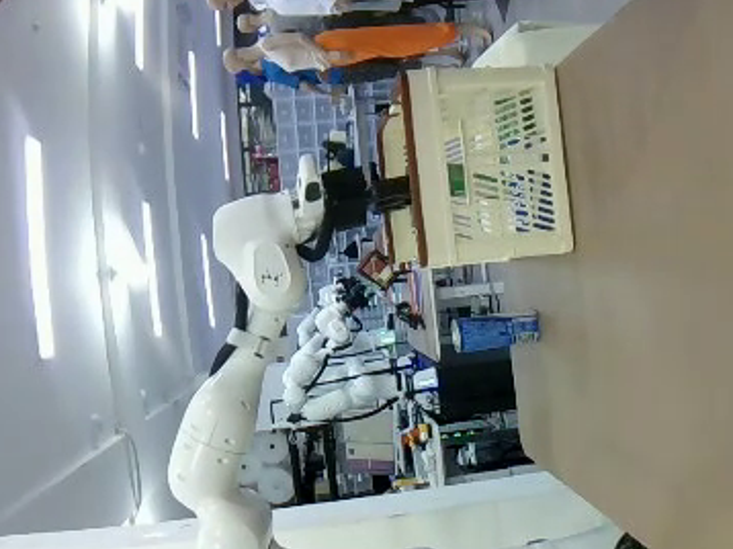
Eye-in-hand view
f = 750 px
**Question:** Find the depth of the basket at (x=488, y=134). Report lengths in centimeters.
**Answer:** 85.1 centimeters.

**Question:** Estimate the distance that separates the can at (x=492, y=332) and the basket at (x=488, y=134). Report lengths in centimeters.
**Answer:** 30.5 centimeters.

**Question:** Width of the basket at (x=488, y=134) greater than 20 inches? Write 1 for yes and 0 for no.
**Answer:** 0

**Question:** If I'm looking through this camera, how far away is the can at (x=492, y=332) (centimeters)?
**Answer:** 105.7 centimeters.

